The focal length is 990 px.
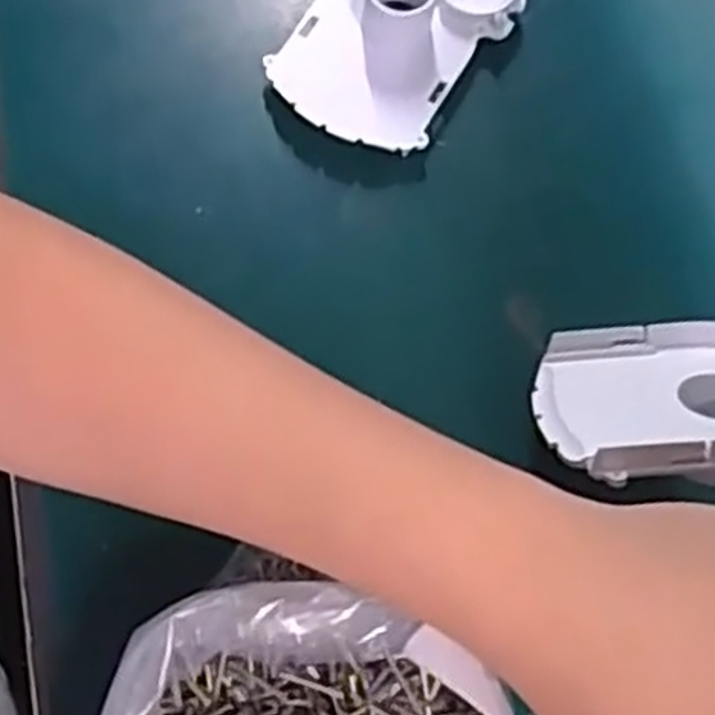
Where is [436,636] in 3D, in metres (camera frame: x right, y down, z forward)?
(0.020, 0.073, 0.274)

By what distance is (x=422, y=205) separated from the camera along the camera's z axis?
14.85 inches

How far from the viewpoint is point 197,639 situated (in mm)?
277

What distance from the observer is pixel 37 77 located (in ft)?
1.242

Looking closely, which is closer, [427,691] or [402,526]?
[402,526]

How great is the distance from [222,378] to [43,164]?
0.158m

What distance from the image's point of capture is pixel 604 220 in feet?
1.274

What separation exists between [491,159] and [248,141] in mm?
95

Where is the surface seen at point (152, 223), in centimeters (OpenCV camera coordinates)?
(-7.8, -5.1, 36.5)

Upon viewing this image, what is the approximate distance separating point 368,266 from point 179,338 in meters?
0.117

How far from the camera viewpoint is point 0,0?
38.7 centimetres

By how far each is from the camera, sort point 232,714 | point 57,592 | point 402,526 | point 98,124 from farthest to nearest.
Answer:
point 98,124 → point 57,592 → point 232,714 → point 402,526

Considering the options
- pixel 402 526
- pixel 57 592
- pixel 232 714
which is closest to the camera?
pixel 402 526

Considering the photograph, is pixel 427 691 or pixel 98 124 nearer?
pixel 427 691

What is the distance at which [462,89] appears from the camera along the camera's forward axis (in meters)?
0.386

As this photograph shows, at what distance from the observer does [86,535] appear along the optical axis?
332 millimetres

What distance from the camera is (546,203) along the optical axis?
1.267 ft

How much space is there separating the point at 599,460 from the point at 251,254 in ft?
0.467

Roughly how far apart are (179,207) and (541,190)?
139 mm

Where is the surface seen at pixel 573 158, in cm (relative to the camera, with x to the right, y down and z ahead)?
(8.4, -7.9, 39.3)

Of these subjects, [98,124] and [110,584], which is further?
[98,124]

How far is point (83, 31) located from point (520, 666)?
11.37 inches

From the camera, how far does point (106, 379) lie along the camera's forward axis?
0.255m
